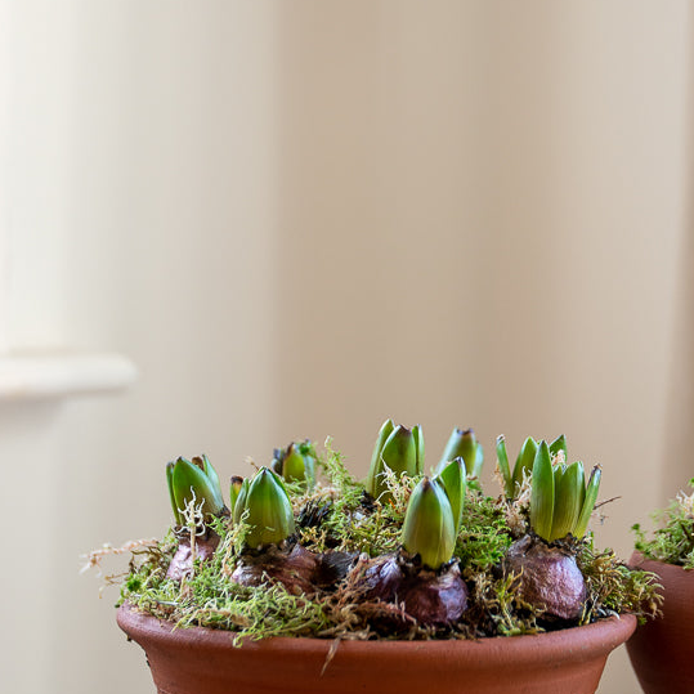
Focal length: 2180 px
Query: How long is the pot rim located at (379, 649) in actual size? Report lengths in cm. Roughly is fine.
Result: 29 centimetres
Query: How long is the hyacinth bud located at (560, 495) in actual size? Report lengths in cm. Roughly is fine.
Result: 6 centimetres
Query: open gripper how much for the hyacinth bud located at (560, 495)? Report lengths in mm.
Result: 40 millimetres
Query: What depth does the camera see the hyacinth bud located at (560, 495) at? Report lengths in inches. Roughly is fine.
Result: 51 inches
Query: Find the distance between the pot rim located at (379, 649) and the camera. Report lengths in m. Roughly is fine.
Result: 1.22 metres
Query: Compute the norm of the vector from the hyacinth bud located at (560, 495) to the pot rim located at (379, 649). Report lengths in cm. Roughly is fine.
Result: 15 centimetres
